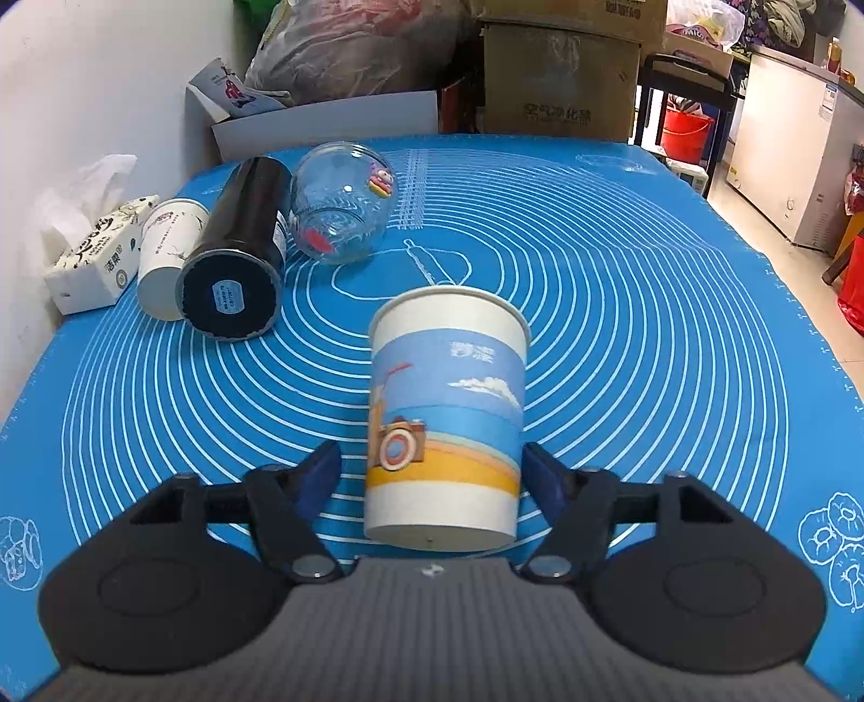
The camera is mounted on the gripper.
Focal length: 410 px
What's the z-distance of the tissue box at column 91, row 276 from the camera? No need to be exact.
Answer:
0.25 meters.
What does the white paper cup at column 448, row 347 measure across? No need to be exact.
Answer:
0.05 meters.
Estimate depth: the black tumbler at column 229, row 283. No need to be exact.
Answer:
0.21 meters.
Compute the norm of the vector from the black tumbler at column 229, row 283 to the white paper cup at column 448, row 347. No need to be exact.
Answer:
0.15 meters.
